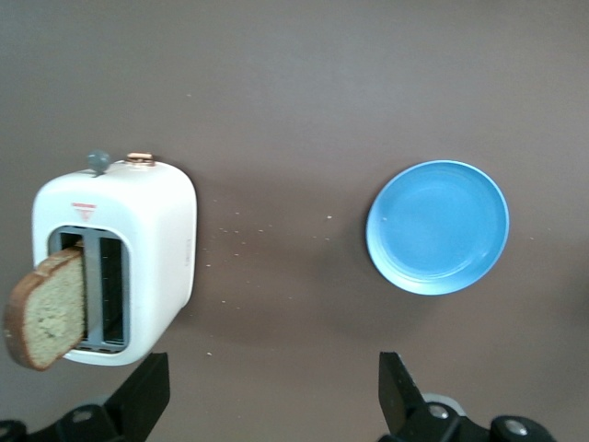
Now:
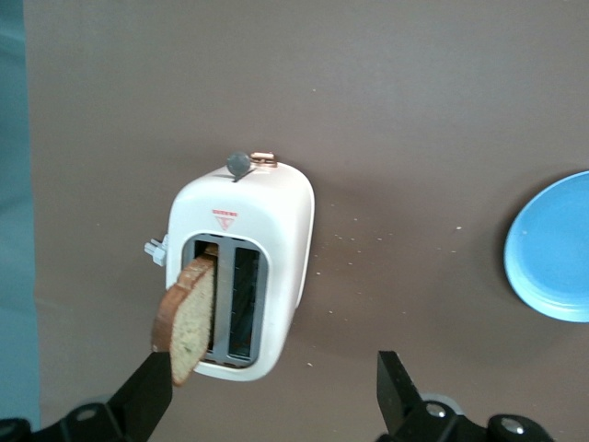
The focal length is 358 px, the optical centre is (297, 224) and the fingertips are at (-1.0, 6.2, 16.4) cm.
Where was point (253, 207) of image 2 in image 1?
[110, 199]
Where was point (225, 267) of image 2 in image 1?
[92, 256]
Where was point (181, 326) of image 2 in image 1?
[38, 311]
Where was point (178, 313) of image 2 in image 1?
[31, 298]
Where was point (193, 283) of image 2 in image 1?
[52, 270]
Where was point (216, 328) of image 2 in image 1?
[89, 316]
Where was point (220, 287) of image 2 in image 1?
[89, 276]
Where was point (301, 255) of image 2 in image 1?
[179, 246]
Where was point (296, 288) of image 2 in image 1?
[176, 276]
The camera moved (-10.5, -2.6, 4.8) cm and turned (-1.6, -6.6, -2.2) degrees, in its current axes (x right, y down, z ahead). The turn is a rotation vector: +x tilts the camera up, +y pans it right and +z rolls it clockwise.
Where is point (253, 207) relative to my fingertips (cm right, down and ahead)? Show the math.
Same point in image 1: (110, 199)
Lens distortion: small
Without the rotation = (110, 199) rotated by (1.6, 6.6, 2.2) degrees = (161, 184)
Shift in x = 161 - 253 = -92 px
Pixels from centre = 161 - 297 = -136 px
Depth = (focal length * move right - pixels from centre * move ahead) / shift = (358 * (-10.5) - (-136) * 4.8) / (-92) = (-3759 - (-652.8)) / (-92) = -3106.2 / (-92) = 33.8 cm
Right of the camera = (x - centre x) * depth / focal length = (253 - 297) * 33.8 / 358 = -4.2 cm
Down from the camera = (y - centre y) * depth / focal length = (207 - 224) * 33.8 / 358 = -1.6 cm
Offset = (right, down, depth) - fingertips = (-4.2, -1.6, 33.8) - (-1.0, 6.2, 16.4) = (-3.2, -7.8, 17.4) cm
Would closing now pinch that exact spot? no
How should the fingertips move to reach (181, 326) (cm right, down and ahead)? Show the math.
Same point in image 1: (38, 311)
Lens distortion: small
Without the rotation = (38, 311) rotated by (1.6, 6.6, 2.2) degrees = (95, 286)
Shift in x = 95 - 181 = -86 px
Pixels from centre = 95 - 297 = -202 px
Depth = (focal length * move right - pixels from centre * move ahead) / shift = (358 * (-10.5) - (-202) * 4.8) / (-86) = (-3759 - (-969.6)) / (-86) = -2789.4 / (-86) = 32.4 cm
Right of the camera = (x - centre x) * depth / focal length = (181 - 297) * 32.4 / 358 = -10.5 cm
Down from the camera = (y - centre y) * depth / focal length = (326 - 224) * 32.4 / 358 = 9.2 cm
Offset = (right, down, depth) - fingertips = (-10.5, 9.2, 32.4) - (-1.0, 6.2, 16.4) = (-9.5, 3.0, 16.0) cm
Would closing now pinch that exact spot? no
